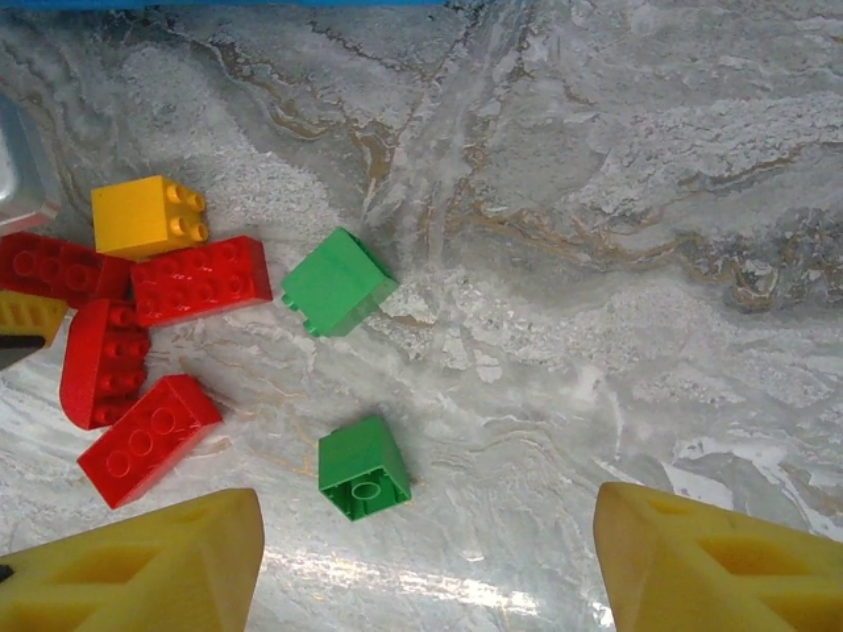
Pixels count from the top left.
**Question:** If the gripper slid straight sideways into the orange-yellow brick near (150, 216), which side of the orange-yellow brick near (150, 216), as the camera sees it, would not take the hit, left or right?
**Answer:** left

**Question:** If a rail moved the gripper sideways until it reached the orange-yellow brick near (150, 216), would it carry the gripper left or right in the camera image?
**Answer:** left

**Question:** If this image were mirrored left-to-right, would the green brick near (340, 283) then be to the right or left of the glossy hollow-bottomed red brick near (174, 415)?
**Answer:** left

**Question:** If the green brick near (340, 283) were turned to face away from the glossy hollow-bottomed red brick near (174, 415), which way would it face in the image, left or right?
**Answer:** right

